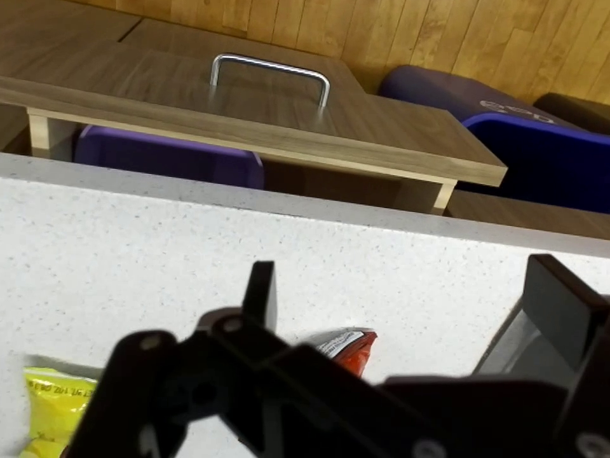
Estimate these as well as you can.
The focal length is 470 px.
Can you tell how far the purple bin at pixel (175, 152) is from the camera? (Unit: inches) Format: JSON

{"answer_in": 18.6}

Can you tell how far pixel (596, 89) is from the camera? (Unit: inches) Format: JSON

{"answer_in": 44.9}

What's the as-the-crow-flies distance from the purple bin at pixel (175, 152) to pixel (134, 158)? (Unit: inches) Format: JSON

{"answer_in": 1.6}

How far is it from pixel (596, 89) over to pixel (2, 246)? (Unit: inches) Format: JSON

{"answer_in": 50.4}

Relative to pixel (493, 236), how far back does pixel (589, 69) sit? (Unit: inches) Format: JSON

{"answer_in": 27.4}

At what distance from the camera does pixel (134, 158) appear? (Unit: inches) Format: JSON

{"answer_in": 18.2}

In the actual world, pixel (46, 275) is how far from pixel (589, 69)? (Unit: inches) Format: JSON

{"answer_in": 48.4}

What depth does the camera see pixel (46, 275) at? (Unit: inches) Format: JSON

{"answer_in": 14.4}

